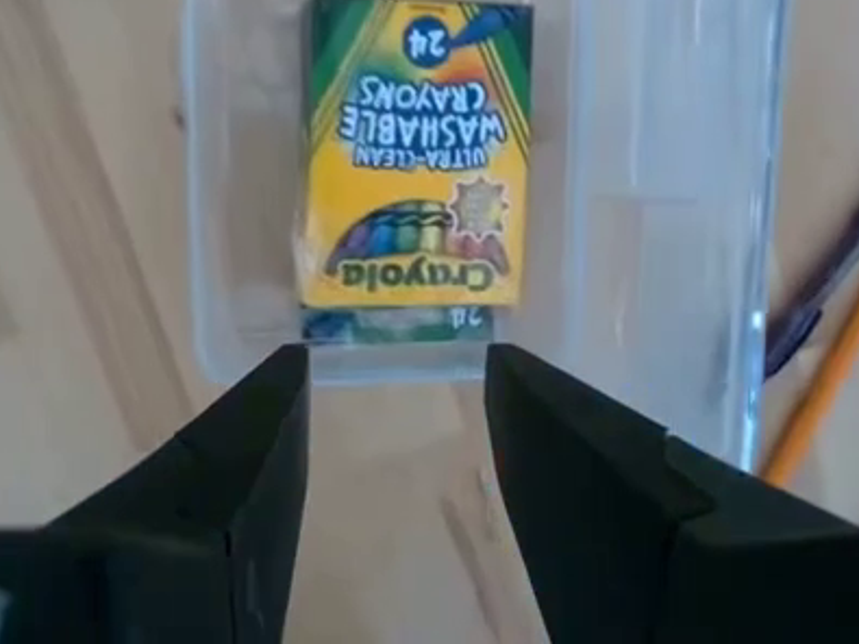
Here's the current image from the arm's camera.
Let's figure out how wide the yellow-and-green crayon box is. Roughly is fine.
Answer:
0.07 metres
Need depth of the yellow-and-green crayon box from the camera. Roughly is fine.
Answer:
0.23 metres
